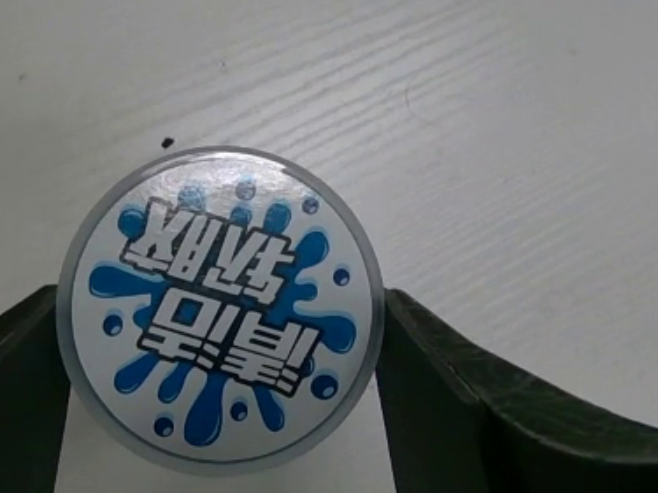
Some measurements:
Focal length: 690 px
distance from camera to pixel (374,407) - 8.3 inches.
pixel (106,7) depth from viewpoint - 8.0 inches.
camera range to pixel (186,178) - 5.1 inches.
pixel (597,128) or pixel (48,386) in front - Pixel (48,386).
